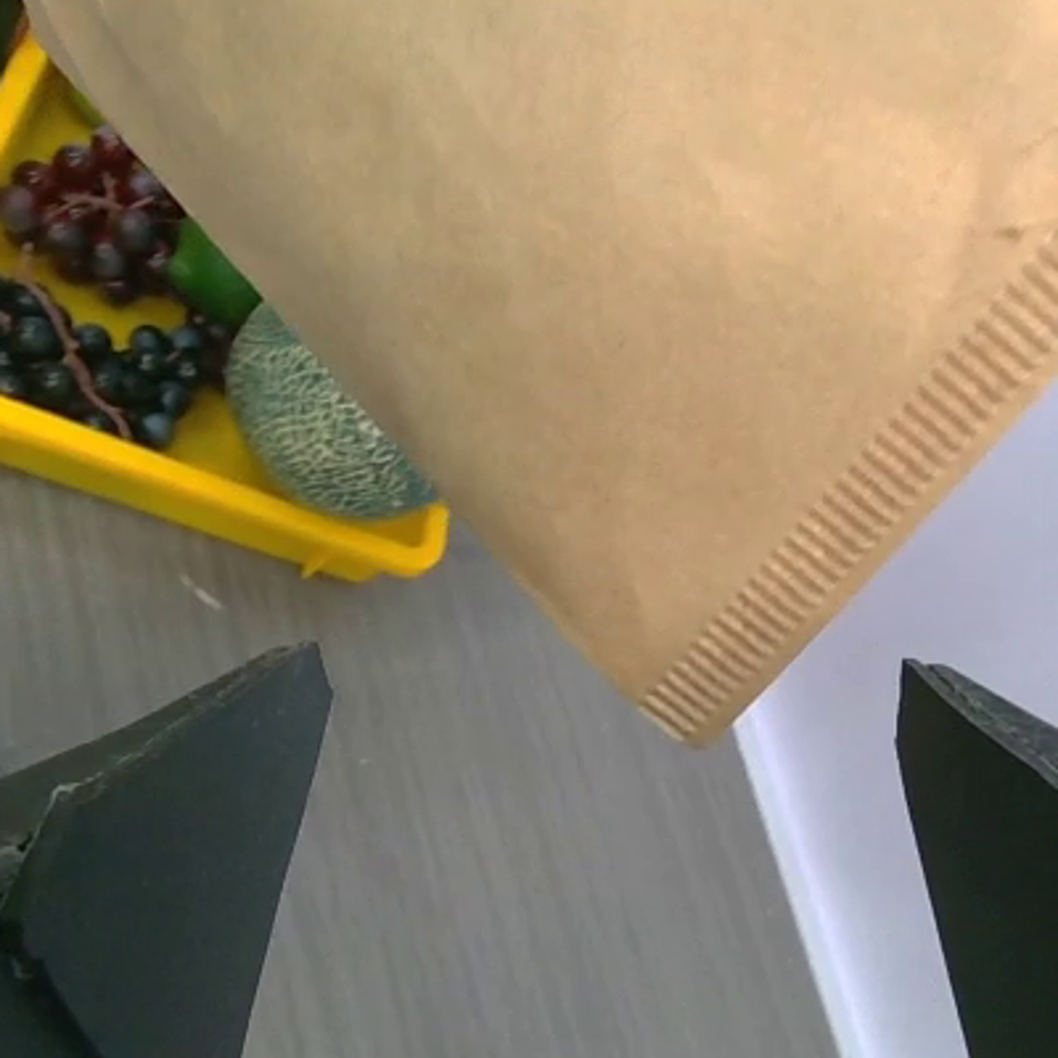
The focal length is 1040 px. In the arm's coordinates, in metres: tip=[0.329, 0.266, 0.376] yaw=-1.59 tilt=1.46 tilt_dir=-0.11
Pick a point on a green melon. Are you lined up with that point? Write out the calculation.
Green melon: at (316, 440)
Spot straight below the gripper: (3, 987)
Error right in the picture: about 0.033 m
Error up in the picture: about 0.203 m
Picture right, in the arm's axes = (cos(yaw), sin(yaw)) = (cos(-1.59), sin(-1.59)) = (-0.019, -1.000)
Picture up, in the arm's axes = (-sin(yaw), cos(yaw)) = (1.000, -0.019)
Move = error right * picture right + error up * picture up = 0.033 * (-0.019, -1.000) + 0.203 * (1.000, -0.019) = (0.202, -0.037) m
Goal = tip + move = (0.329, 0.266) + (0.202, -0.037) = (0.531, 0.229) m
Length of the move = sqrt(0.202^2 + (-0.037)^2) = 0.205 m
Lined up (within 0.02 m)? 0.205 >= 0.02, so no
